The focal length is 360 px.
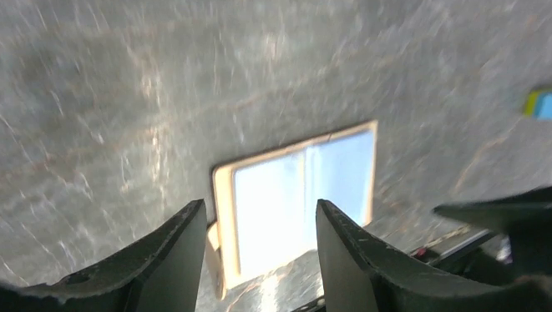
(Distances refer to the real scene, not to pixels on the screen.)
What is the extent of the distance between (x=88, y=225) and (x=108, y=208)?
14 mm

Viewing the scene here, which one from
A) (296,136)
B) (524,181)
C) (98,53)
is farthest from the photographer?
(524,181)

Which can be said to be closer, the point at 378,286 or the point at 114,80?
the point at 378,286

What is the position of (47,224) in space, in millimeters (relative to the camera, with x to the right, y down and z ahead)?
(-123, 37, 188)

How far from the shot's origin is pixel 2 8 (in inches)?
5.99

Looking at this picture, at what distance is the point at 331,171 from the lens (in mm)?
295

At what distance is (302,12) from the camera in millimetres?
244

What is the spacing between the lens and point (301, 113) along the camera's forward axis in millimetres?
269

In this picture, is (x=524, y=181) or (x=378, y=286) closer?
(x=378, y=286)

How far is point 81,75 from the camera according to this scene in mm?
177

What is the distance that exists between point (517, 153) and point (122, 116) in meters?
0.554

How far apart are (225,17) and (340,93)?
0.114m

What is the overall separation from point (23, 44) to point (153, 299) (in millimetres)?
147

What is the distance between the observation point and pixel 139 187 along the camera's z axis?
0.698 ft

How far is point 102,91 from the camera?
0.608 feet

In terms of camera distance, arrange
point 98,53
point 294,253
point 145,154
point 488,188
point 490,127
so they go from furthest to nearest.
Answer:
point 488,188 > point 490,127 > point 294,253 > point 145,154 > point 98,53

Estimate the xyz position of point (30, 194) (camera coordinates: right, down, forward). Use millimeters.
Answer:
(-126, 20, 179)

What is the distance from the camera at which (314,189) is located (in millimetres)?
291

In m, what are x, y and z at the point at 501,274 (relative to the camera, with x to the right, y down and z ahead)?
(0.305, 0.160, 0.491)

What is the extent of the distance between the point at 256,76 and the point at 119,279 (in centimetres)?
18.4

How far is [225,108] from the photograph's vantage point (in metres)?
0.231

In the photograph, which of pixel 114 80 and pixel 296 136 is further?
pixel 296 136

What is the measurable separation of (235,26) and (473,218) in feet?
0.799
